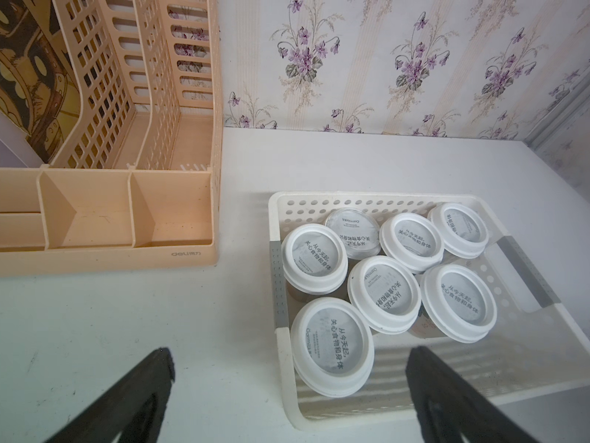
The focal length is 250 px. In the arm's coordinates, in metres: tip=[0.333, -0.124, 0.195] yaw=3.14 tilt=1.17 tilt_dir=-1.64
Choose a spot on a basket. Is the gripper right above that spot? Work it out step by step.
Basket: pixel (535, 357)
Spot straight below the gripper: (261, 407)
Error right in the image: about 0.288 m
Error up in the image: about 0.039 m
Image right, in the arm's axes = (cos(yaw), sin(yaw)) = (cos(3.14), sin(3.14)) = (-1.000, 0.002)
Image up, in the arm's axes = (-sin(yaw), cos(yaw)) = (-0.002, -1.000)
Move = error right * image right + error up * image up = 0.288 * (-1.000, 0.002) + 0.039 * (-0.002, -1.000) = (-0.288, -0.038) m
Target = tip + move = (0.333, -0.124) + (-0.288, -0.038) = (0.045, -0.162) m
Distance to move = sqrt((-0.288)^2 + (-0.038)^2) = 0.290 m
Lined up (within 0.02 m)? 0.290 >= 0.02, so no
